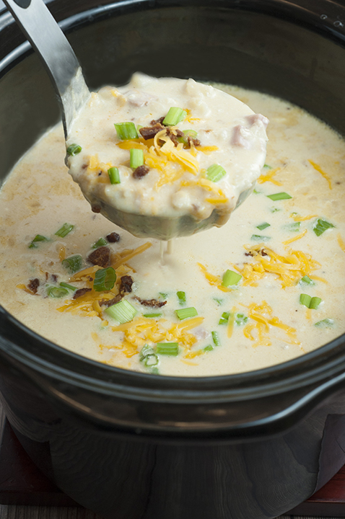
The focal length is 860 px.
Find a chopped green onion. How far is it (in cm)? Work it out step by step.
Position in the image: (122, 311)
Endpoints: (105, 310), (136, 313)
Size in pixels = sqrt((136 - 105)^2 + (313 - 310)^2) = 31 px
True size: about 1.6 cm
Distance from the camera = focal length * true size / size in pixels = 860 * 1.6 / 31 = 44.4 cm
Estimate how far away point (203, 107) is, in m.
0.427
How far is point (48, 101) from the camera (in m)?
0.531
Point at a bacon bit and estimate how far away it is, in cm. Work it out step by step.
Position in the image: (151, 302)
Endpoints: (134, 298), (166, 303)
Size in pixels = sqrt((166 - 134)^2 + (303 - 298)^2) = 32 px
True size: about 1.6 cm
Distance from the camera = focal length * true size / size in pixels = 860 * 1.6 / 32 = 43.0 cm
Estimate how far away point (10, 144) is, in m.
0.511
